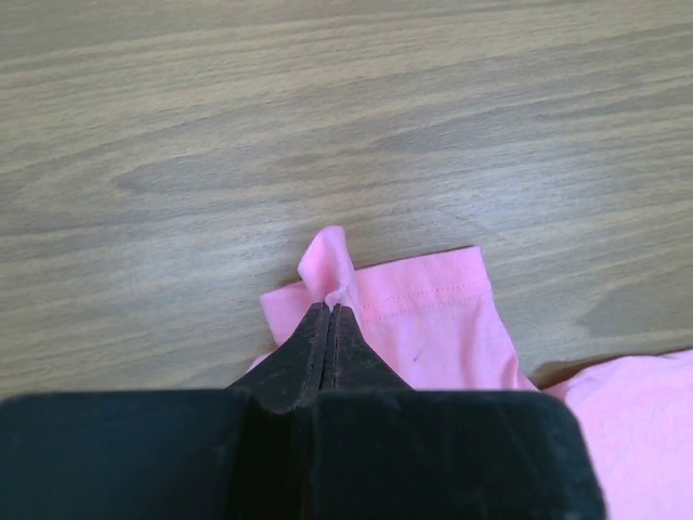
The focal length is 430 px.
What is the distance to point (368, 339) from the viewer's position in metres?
0.193

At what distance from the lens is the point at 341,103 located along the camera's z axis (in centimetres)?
18.3

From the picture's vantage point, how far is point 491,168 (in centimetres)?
18.9

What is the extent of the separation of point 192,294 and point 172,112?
0.259 feet

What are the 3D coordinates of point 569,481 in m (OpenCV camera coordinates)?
(0.015, 0.015, 0.029)

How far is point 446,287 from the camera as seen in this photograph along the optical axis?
192 millimetres

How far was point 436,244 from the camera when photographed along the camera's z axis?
192mm

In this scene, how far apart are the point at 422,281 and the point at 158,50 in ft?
0.493

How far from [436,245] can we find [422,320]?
3.4 cm

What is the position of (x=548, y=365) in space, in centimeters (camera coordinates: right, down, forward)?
(9.5, 4.8, 20.1)

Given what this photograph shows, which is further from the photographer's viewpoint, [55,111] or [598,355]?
[598,355]

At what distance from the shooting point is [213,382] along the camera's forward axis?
194mm

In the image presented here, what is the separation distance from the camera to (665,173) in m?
0.193

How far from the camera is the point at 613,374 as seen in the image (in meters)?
0.202

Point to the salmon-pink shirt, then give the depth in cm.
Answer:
(434, 325), 19.3 cm

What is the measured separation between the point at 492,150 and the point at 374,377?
0.142 metres
